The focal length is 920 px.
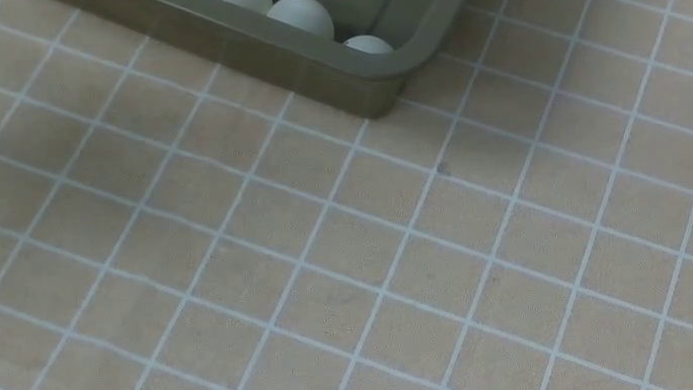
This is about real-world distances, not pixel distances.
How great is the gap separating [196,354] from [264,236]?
0.074 meters

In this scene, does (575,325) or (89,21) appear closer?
(575,325)

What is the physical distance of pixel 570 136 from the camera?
528mm

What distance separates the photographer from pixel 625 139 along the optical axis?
1.724 ft

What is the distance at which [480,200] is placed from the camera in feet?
1.675

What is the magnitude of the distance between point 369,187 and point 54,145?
0.592ft

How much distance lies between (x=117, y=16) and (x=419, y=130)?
193mm

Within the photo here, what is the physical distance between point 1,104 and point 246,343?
209 millimetres

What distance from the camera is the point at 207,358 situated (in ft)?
1.550

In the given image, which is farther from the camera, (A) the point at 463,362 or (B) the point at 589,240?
(B) the point at 589,240

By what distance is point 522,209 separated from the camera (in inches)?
19.95

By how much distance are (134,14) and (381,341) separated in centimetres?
24.0

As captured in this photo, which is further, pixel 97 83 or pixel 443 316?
pixel 97 83

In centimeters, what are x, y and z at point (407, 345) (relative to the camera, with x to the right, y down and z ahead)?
(3.2, 7.8, 47.1)

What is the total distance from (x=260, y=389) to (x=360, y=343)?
5.6 centimetres

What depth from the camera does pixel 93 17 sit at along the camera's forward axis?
58.1 centimetres

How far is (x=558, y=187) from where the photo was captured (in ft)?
1.681

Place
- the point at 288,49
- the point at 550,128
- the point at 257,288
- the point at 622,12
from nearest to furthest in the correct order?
the point at 288,49
the point at 257,288
the point at 550,128
the point at 622,12

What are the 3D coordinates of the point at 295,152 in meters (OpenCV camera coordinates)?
(-0.029, -0.024, 0.530)

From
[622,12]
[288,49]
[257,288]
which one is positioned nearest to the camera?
[288,49]

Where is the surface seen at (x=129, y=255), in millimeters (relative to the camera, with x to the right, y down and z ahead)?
(-117, 33, 503)

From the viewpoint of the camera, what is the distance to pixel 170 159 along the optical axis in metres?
0.531

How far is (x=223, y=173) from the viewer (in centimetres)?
52.5
